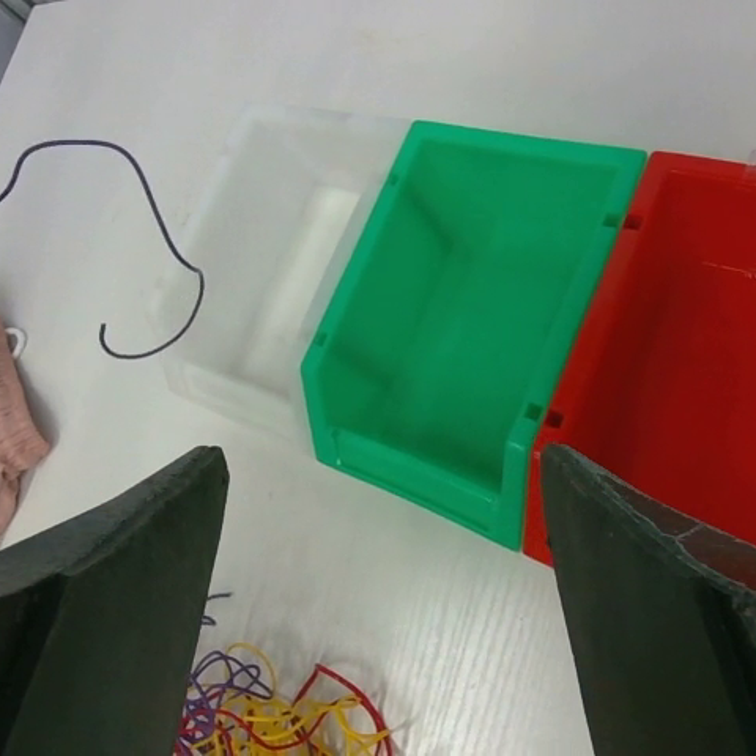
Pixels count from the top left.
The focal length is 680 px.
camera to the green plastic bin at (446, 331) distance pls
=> Estimated at 39.0 centimetres.
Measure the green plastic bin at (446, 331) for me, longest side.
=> It's about 18.1 centimetres long.
